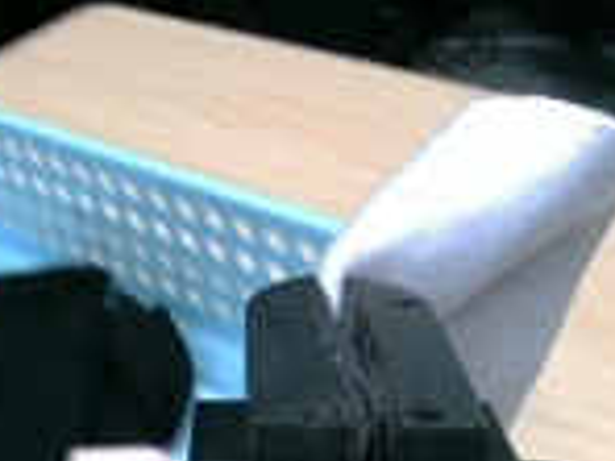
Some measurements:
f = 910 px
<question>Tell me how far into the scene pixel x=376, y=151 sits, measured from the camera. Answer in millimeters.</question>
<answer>539</answer>
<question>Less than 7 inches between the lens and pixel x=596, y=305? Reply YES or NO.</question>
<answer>NO.</answer>
